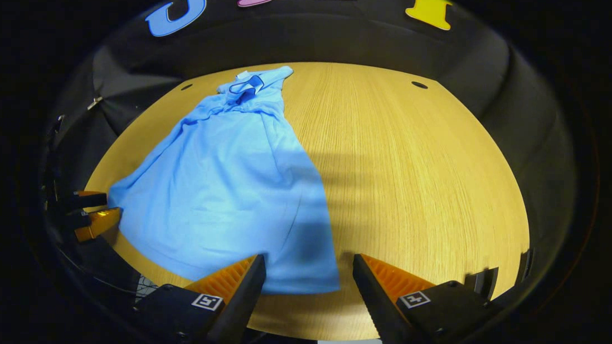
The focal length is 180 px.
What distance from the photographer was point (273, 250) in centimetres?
14.2

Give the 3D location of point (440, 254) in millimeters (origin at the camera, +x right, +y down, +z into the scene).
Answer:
(137, 93, 124)

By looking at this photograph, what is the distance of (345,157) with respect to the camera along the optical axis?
21.3 centimetres

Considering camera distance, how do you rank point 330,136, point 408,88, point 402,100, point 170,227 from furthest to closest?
1. point 408,88
2. point 402,100
3. point 330,136
4. point 170,227

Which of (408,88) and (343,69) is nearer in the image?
(408,88)

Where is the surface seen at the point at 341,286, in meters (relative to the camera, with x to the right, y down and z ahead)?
(0.030, 0.108, 0.119)

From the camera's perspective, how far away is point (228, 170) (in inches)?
7.99

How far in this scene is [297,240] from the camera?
0.15 m

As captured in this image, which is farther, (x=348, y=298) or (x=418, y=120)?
(x=418, y=120)

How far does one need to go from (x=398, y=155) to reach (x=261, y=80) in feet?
1.07

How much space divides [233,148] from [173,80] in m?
0.75

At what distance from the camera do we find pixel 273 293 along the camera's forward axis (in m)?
0.12

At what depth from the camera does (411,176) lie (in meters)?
0.19

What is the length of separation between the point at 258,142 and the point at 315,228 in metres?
0.15

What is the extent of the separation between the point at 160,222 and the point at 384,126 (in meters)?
0.35

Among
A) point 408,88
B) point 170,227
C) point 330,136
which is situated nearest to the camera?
point 170,227

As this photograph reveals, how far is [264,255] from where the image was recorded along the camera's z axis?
0.14 m

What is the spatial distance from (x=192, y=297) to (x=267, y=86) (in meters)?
0.43

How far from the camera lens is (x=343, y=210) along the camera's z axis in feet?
0.55

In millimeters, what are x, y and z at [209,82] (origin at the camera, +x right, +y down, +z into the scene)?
(-332, -361, 482)

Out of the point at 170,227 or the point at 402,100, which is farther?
the point at 402,100

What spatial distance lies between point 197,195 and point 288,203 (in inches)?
4.41

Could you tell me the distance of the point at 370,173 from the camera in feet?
0.64
